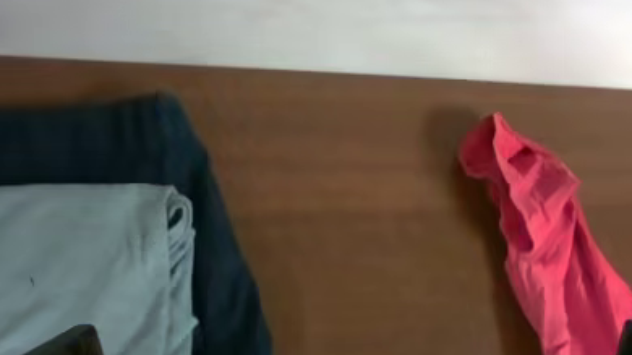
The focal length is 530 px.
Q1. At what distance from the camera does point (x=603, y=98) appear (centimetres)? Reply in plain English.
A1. From the viewpoint of this photo, point (x=603, y=98) is 57.4 cm away.

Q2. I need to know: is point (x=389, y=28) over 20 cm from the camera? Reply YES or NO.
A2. YES

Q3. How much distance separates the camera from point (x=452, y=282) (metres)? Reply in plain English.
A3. Measured from the camera, point (x=452, y=282) is 0.439 m away.

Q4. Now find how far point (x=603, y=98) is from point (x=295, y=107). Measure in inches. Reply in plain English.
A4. As the crow flies, point (x=295, y=107) to point (x=603, y=98) is 14.1 in.

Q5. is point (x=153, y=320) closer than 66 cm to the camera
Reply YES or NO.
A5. YES

